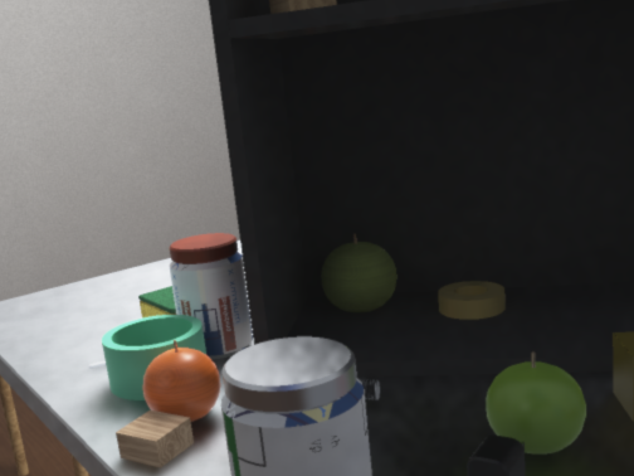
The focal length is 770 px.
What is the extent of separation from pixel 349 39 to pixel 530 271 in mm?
306

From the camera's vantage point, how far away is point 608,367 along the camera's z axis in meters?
0.642

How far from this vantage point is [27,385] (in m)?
0.737

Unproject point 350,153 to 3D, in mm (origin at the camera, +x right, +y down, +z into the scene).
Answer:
(35, -90, 829)

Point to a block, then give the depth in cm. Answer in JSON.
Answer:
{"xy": [155, 438], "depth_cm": 55.0}

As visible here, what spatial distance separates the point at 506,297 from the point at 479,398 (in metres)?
0.211

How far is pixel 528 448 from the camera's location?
0.509 m

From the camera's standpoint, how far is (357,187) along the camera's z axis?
0.836 metres

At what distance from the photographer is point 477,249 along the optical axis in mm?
833

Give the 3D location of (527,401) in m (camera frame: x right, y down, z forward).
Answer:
(0.135, 0.105, 0.502)

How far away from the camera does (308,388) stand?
37.3 centimetres

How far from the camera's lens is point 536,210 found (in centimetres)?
81.4

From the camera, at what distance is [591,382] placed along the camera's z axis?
0.626 meters
